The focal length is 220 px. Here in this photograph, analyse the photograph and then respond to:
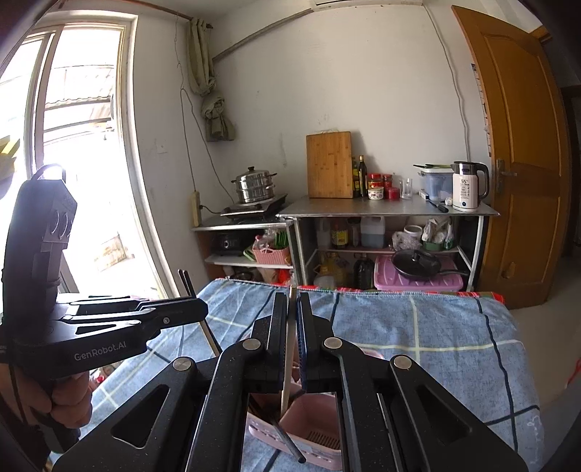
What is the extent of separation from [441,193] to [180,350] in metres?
1.331

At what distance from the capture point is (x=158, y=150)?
110.8 cm

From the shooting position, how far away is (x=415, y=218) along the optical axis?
4.285ft

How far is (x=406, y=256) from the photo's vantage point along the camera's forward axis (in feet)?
3.752

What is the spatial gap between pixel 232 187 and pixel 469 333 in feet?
5.771

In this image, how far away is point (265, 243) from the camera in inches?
51.48

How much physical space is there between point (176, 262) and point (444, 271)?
5.138ft

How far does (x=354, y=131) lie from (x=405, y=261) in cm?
86.4

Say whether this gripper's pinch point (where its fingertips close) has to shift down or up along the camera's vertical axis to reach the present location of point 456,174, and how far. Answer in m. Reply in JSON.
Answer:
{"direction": "up", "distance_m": 0.365}

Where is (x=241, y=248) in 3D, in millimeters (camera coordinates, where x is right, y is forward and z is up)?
(-313, 1450, -33)

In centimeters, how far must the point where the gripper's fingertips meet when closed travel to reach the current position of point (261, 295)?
41.3

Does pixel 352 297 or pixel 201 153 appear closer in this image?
pixel 352 297

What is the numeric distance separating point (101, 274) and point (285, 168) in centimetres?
342.4

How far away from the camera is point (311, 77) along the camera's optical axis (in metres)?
1.201

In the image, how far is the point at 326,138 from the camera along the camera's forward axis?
1.315m

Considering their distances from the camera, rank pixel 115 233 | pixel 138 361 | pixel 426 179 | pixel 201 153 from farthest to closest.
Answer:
pixel 115 233 > pixel 201 153 > pixel 426 179 > pixel 138 361

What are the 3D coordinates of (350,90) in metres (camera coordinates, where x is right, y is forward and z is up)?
(0.399, 1.156, 0.986)

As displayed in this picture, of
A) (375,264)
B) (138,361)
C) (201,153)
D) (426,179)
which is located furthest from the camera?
(201,153)

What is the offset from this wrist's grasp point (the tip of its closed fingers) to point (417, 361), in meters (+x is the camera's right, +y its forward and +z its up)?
(0.203, 0.146, -0.150)

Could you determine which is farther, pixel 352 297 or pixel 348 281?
pixel 348 281

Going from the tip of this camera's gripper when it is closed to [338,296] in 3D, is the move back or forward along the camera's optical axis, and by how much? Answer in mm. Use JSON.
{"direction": "forward", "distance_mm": 348}

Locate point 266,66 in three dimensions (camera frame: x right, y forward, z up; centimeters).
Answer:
(-16.6, 125.6, 129.8)

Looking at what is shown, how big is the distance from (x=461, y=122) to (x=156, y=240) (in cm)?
206.6

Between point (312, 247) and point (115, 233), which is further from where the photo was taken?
point (115, 233)

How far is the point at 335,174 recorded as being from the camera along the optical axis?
53.26 inches

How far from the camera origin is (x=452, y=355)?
257 mm

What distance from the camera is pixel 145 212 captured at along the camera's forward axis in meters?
1.141
